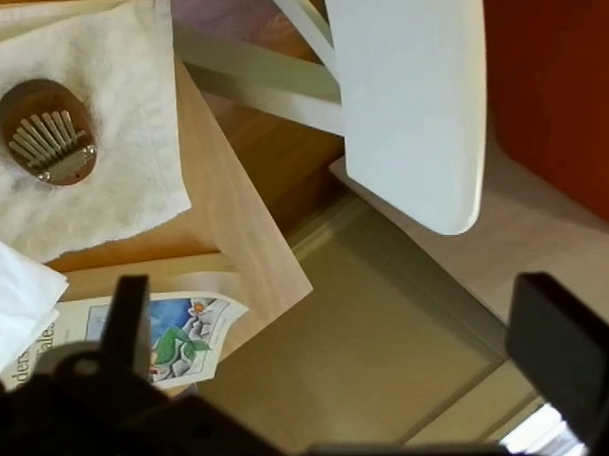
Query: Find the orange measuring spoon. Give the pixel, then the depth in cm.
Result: not in view
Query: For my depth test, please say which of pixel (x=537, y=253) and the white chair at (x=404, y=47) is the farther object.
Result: pixel (x=537, y=253)
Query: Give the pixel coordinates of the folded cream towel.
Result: (x=139, y=128)
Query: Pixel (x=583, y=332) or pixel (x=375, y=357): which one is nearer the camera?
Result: pixel (x=583, y=332)
